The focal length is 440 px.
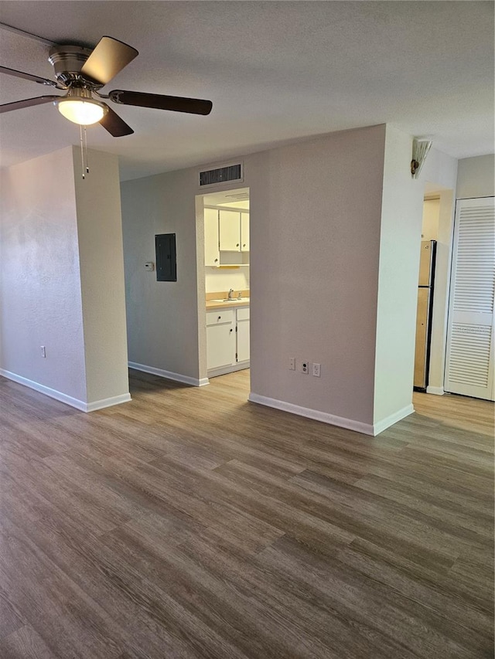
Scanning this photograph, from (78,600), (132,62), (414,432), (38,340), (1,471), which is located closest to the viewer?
(78,600)

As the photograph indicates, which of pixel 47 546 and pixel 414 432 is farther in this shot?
pixel 414 432

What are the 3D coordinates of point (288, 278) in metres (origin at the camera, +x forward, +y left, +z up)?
(4.01, -0.38, 0.47)

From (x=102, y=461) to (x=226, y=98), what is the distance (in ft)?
8.56

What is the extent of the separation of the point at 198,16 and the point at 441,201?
359 centimetres

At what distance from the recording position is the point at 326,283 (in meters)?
3.74

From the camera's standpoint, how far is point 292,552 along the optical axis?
2.18 metres

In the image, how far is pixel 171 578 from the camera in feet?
6.60

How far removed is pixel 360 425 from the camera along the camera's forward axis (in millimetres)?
3674

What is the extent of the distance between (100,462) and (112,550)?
106 centimetres

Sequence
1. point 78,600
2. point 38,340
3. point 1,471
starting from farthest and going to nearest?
point 38,340, point 1,471, point 78,600

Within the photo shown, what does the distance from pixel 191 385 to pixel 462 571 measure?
3.55 metres

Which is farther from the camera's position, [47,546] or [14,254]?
[14,254]

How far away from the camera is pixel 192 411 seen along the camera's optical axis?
4.25 meters

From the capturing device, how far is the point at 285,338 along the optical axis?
13.5 ft

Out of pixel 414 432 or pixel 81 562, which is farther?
pixel 414 432

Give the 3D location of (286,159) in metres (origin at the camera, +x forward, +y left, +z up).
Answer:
(3.88, -0.35, 1.51)

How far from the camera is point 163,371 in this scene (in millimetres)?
5531

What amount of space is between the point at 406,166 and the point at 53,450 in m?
3.60

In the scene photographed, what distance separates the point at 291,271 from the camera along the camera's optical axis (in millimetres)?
3980

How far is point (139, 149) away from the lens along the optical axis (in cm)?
396

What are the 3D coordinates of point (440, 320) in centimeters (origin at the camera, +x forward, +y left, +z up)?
(469, -207, 10)

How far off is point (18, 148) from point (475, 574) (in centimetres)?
461
